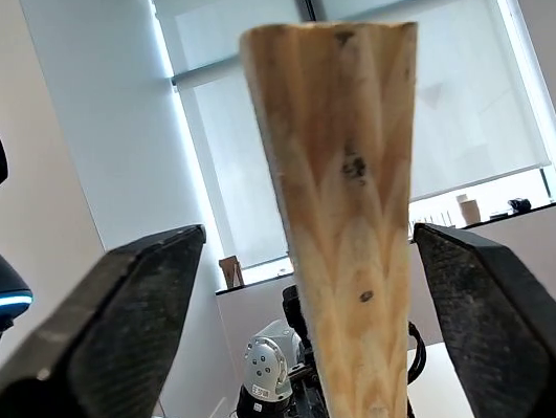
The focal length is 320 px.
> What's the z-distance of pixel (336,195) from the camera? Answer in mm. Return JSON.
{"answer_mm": 73}
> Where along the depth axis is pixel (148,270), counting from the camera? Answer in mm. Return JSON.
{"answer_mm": 71}
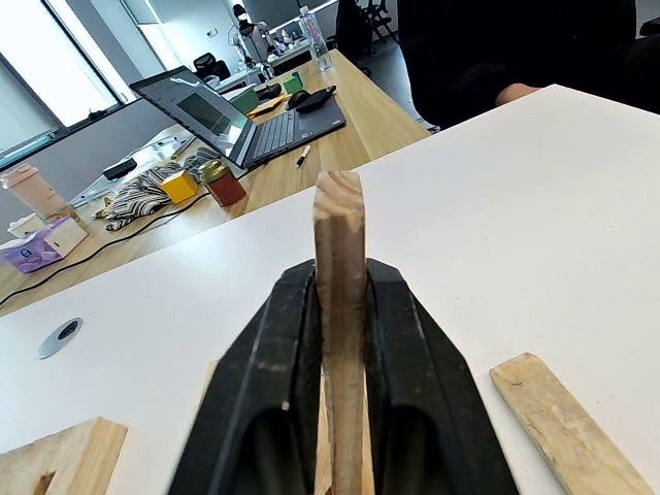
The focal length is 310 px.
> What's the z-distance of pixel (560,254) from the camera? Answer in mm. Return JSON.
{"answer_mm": 212}
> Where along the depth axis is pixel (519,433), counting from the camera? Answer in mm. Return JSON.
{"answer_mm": 144}
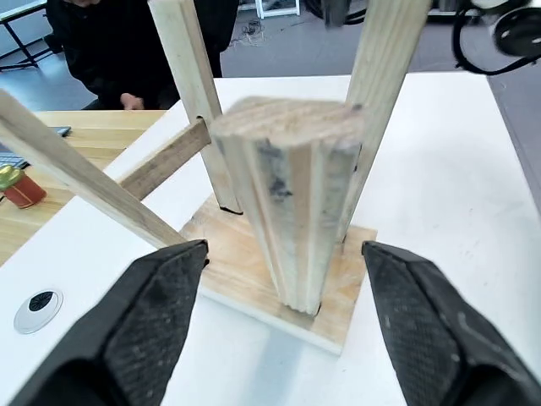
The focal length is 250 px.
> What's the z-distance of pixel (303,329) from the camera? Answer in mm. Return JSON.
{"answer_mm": 239}
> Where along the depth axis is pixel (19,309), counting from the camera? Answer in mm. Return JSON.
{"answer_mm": 314}
